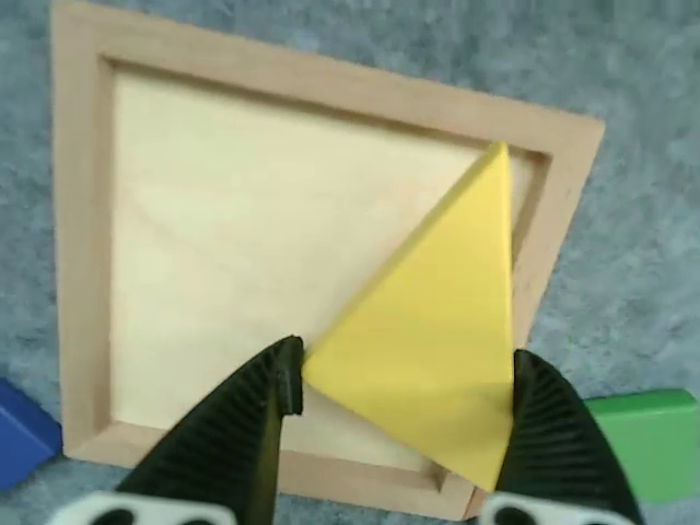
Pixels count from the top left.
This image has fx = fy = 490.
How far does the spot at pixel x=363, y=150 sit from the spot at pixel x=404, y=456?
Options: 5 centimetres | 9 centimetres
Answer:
9 centimetres
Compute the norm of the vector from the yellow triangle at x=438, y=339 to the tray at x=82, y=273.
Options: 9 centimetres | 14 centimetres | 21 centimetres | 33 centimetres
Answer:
9 centimetres
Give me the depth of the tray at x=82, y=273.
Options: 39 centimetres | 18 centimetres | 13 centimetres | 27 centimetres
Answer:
13 centimetres
